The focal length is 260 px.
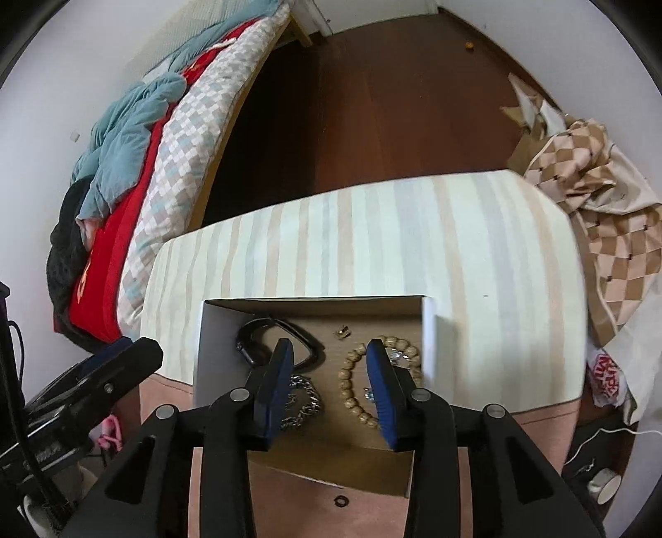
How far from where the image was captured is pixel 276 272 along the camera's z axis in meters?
0.261

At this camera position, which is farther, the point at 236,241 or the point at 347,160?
the point at 347,160

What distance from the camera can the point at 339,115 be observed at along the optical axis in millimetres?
919

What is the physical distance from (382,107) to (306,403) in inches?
41.33

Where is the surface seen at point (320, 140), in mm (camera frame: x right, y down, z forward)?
(-36, -559, 912)

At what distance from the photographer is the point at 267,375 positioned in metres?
0.088

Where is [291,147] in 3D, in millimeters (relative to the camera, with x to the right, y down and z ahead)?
(-159, -560, 966)

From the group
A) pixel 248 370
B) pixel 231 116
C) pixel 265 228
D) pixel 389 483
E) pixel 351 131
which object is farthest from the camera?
pixel 351 131

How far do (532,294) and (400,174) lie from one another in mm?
680

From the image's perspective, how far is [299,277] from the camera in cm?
24.8

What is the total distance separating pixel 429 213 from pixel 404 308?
98mm

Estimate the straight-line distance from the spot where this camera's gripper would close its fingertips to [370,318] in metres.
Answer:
0.082

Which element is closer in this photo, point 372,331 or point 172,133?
point 372,331

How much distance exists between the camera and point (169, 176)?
442 mm

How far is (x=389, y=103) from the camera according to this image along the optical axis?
0.833 m

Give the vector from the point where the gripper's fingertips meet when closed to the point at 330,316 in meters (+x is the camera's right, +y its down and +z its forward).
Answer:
(0.000, -0.006, 0.084)

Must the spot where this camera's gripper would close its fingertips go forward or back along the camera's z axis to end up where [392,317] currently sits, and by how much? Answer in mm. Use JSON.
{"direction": "forward", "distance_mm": 66}

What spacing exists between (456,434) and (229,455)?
67mm

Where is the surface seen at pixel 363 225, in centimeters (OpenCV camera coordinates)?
(3.3, -5.1, 23.3)

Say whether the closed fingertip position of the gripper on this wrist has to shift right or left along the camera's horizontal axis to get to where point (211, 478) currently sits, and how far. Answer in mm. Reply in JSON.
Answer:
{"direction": "left", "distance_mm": 29}

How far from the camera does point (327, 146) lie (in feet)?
2.916

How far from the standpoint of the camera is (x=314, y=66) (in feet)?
3.780

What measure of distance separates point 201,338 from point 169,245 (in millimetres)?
277

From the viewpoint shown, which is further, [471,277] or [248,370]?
[248,370]

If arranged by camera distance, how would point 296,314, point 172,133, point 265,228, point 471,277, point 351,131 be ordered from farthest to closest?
point 351,131 → point 172,133 → point 265,228 → point 296,314 → point 471,277

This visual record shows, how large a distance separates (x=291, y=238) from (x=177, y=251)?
0.733 ft

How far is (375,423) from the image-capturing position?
0.178 metres
